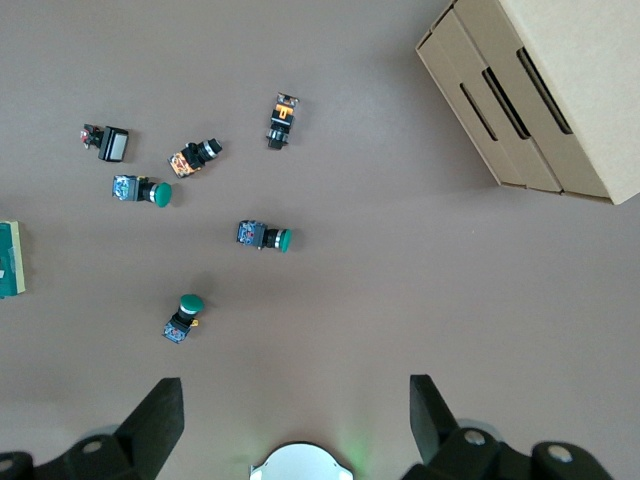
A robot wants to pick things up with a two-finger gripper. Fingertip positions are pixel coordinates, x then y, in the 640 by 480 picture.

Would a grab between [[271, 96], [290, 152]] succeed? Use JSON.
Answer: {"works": true}

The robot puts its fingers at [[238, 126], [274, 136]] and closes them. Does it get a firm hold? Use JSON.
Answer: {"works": false, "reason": "finger_hits_object"}

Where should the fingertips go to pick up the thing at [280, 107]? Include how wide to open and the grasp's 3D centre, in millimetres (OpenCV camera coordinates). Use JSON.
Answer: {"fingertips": [[266, 119], [299, 128]], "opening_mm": 50, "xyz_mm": [-59, -174, 573]}

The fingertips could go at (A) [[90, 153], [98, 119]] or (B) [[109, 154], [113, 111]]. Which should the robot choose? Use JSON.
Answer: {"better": "A", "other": "finger_hits_object"}

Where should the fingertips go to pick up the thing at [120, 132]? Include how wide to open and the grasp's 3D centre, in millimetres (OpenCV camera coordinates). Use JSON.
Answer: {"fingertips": [[107, 163], [115, 122]], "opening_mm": 64, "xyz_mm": [-321, -150, 584]}

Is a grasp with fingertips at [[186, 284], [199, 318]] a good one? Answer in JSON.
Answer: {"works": false, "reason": "slips"}

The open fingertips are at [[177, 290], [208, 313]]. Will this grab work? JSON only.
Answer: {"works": true}

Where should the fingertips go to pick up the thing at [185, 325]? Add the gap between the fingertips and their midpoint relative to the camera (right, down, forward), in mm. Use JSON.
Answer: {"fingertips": [[164, 312], [197, 335]], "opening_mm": 67, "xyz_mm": [-236, 139, 646]}

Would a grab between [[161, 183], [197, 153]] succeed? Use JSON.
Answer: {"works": false, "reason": "finger_hits_object"}

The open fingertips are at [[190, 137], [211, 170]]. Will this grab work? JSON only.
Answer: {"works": true}

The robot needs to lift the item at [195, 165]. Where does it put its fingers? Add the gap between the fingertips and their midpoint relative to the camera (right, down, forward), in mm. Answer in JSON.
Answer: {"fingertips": [[187, 140], [210, 171]], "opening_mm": 56, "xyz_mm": [-188, -130, 586]}

